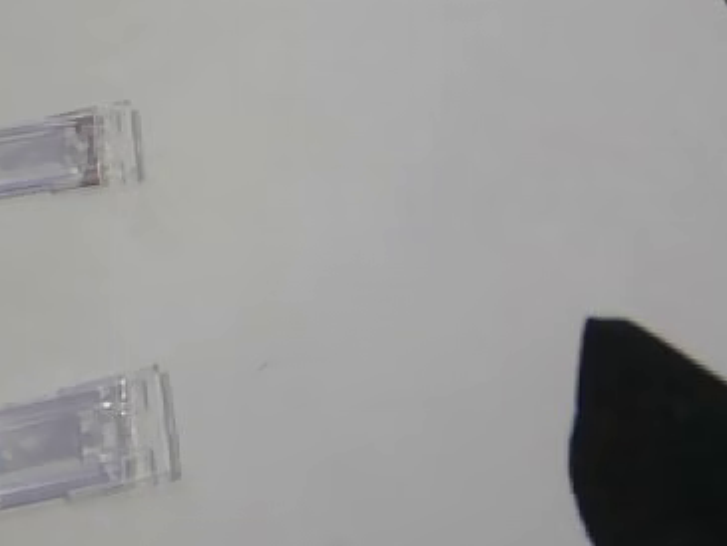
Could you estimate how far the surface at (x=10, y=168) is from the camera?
About 38.9cm
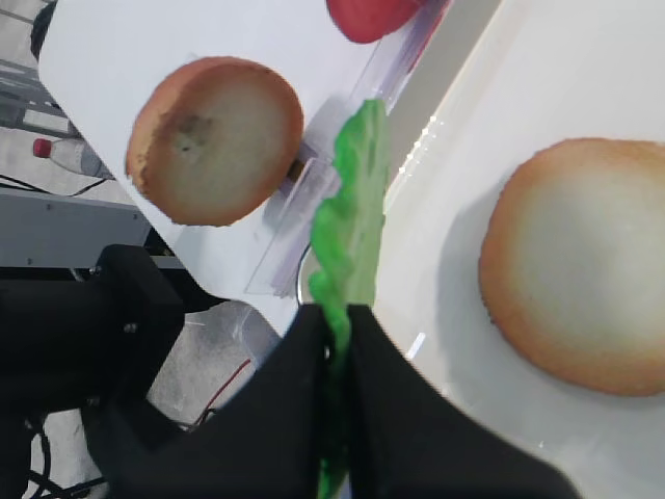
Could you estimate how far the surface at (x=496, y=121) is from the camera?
About 23.6cm
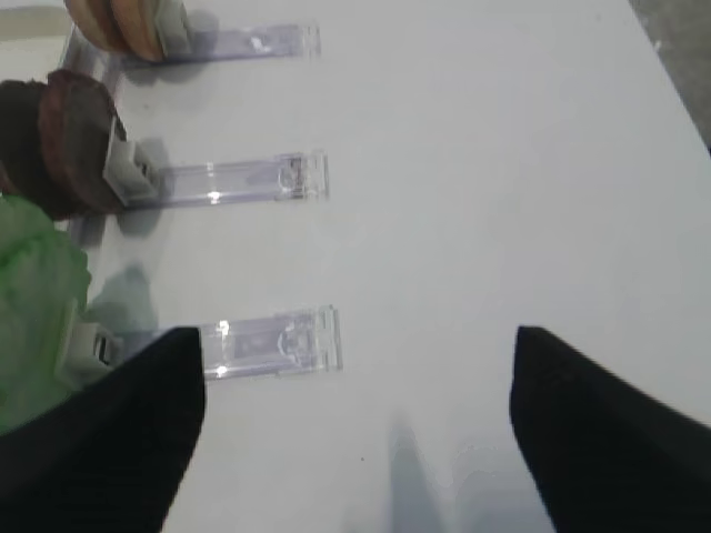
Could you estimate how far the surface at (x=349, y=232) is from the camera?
About 36.3cm
